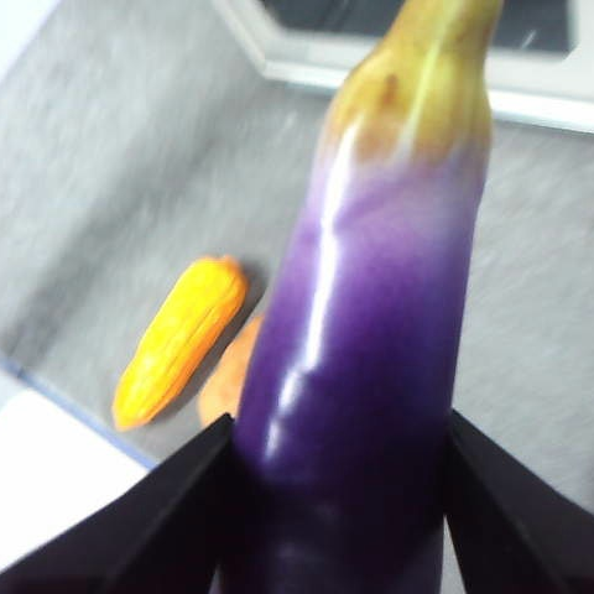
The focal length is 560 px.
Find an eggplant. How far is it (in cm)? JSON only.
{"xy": [361, 348], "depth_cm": 9.3}
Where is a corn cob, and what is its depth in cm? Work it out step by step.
Pixel: (182, 335)
Endpoints: (115, 425), (233, 260)
Apparent span = √((233 - 115)² + (425 - 260)²) = 203 px
Physical span ≈ 14.3 cm
Depth = focal length · physical span / apparent span = 560 · 14.3 / 203 = 39.4 cm
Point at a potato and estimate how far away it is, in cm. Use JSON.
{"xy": [223, 378], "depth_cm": 34.2}
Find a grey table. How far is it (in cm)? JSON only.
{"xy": [572, 311], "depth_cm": 32.7}
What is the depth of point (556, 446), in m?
0.302
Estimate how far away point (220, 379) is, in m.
0.344
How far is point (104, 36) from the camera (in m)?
0.671
